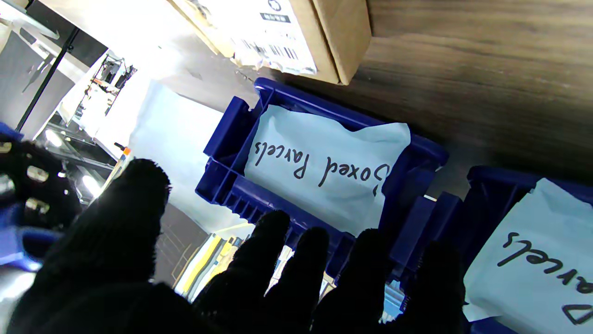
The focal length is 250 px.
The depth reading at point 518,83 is 0.121 metres.
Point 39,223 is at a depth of 0.187 metres.
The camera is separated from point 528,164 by 0.178 metres.
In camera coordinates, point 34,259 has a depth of 0.181 metres.
